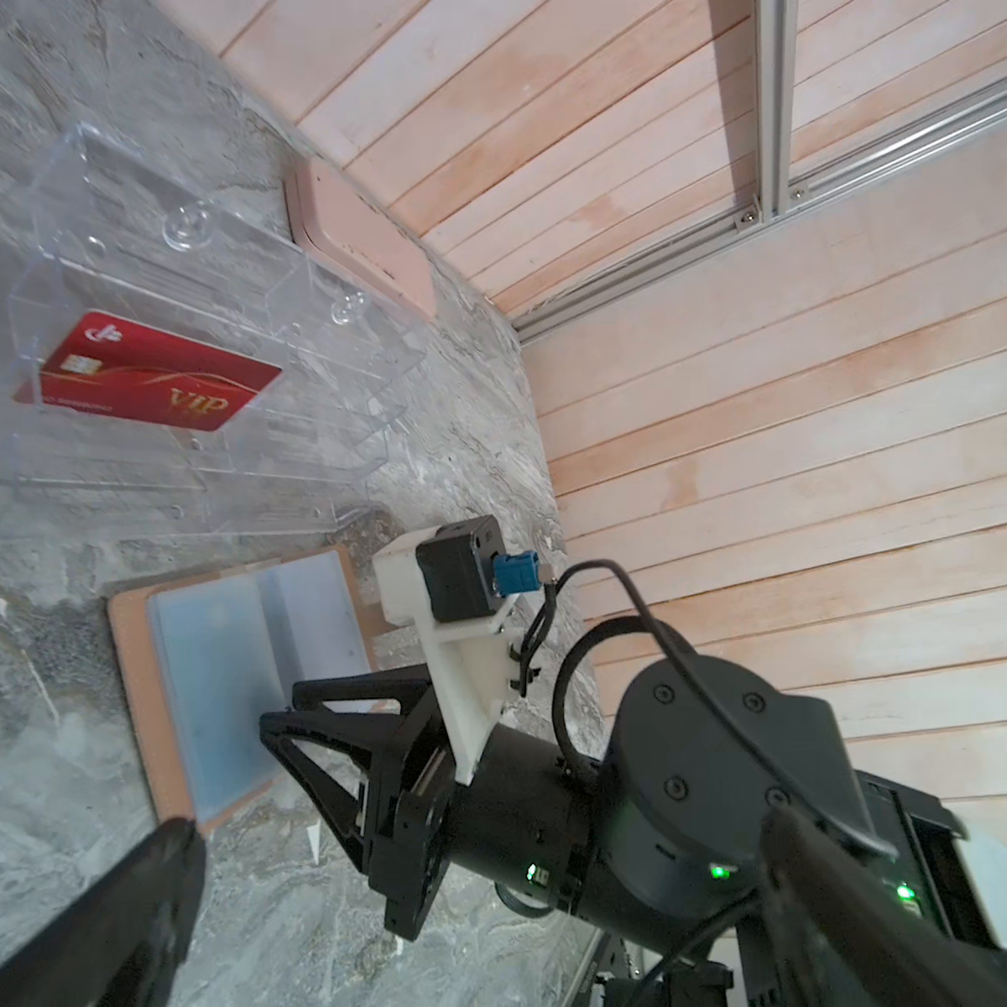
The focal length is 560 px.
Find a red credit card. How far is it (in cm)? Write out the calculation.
Location: (120, 368)
Edge pixels: (53, 353), (252, 398)
Apparent size = √((252 - 53)² + (398 - 353)²) = 204 px
True size ≈ 8.3 cm
Distance = focal length · true size / apparent size = 560 · 8.3 / 204 = 22.8 cm
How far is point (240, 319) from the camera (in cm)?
34.9
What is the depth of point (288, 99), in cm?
46.4
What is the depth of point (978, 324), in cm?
67.0
